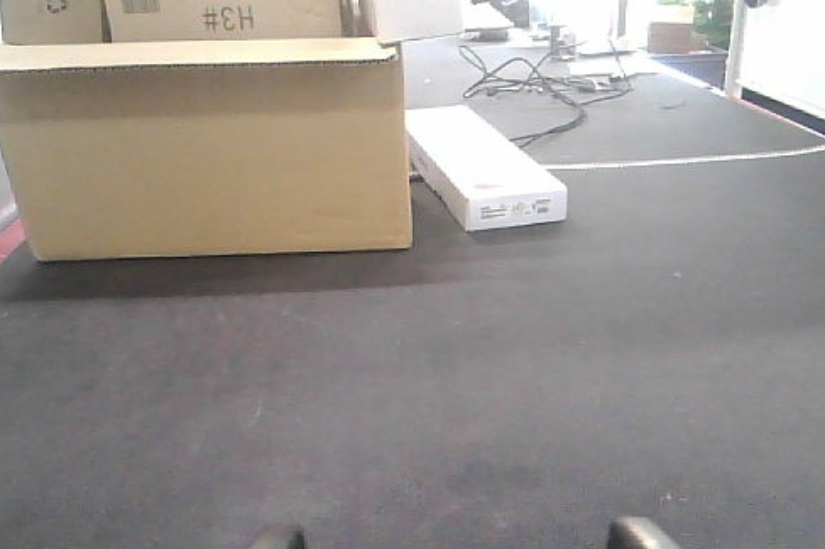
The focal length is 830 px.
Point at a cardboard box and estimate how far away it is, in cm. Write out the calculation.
Position in the image: (262, 144)
Endpoints: (4, 153), (404, 144)
Apparent size = √((404 - 4)² + (153 - 144)²) = 400 px
Actual size ≈ 44.0 cm
Depth = focal length · actual size / apparent size = 830 · 44.0 / 400 = 91.3 cm
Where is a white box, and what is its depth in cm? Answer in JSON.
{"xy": [491, 184], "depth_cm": 109.7}
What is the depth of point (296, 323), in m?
0.84
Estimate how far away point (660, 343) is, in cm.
78.4
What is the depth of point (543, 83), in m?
1.95
